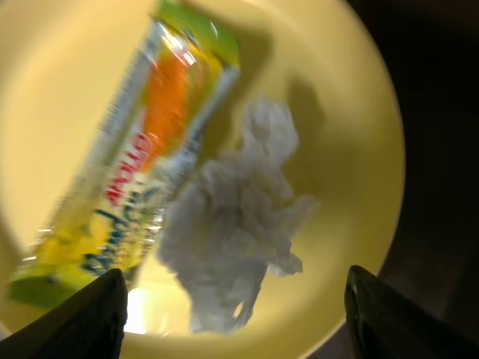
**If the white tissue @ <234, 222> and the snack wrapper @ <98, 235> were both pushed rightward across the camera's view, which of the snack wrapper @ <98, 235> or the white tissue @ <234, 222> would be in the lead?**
The white tissue

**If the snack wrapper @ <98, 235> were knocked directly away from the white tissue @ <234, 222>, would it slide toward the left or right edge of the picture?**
Left

